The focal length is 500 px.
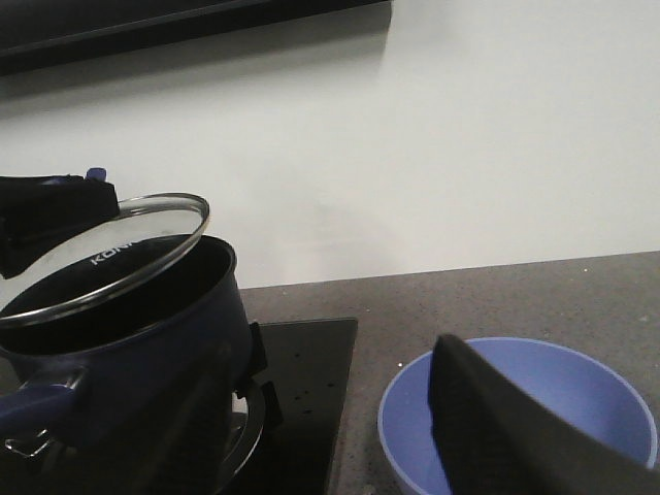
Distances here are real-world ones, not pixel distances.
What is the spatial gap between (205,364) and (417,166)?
0.488 meters

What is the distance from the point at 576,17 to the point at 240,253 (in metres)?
0.444

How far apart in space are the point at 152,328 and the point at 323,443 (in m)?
0.163

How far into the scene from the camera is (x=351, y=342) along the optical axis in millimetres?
499

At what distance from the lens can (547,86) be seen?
509mm

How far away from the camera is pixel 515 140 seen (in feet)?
1.756

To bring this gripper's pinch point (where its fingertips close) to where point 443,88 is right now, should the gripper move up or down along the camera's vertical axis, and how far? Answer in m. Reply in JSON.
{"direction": "up", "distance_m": 0.185}

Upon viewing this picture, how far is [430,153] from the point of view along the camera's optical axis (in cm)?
55.2

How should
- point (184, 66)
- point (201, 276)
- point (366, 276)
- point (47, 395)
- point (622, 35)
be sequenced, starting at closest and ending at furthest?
point (47, 395)
point (201, 276)
point (622, 35)
point (184, 66)
point (366, 276)

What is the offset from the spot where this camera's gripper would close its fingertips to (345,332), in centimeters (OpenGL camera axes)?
(1.1, -6.6, -40.0)

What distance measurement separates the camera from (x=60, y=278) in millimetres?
365

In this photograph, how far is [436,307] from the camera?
539 millimetres

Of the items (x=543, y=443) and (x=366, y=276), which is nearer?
(x=543, y=443)

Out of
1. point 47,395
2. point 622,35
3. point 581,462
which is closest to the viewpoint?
point 581,462

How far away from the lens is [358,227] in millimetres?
602

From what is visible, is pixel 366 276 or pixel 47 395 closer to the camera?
pixel 47 395

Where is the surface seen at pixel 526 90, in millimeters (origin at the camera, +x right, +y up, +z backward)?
(194, 148, -513)

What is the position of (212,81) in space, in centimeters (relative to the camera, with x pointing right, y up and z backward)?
(-13.2, 16.9, -55.2)

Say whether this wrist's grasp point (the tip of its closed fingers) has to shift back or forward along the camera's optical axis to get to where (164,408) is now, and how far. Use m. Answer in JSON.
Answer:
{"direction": "back", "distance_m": 0.034}

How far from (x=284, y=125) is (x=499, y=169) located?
24.1 centimetres

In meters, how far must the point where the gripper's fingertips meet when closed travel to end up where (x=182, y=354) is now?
0.235

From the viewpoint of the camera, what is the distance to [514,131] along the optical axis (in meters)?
0.531

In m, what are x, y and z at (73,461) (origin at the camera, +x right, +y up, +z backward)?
(-0.036, -0.031, -0.070)

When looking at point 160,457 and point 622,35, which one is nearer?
point 160,457

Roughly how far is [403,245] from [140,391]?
0.362 metres

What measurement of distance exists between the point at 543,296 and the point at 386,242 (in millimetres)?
182

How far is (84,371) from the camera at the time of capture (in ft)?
0.976
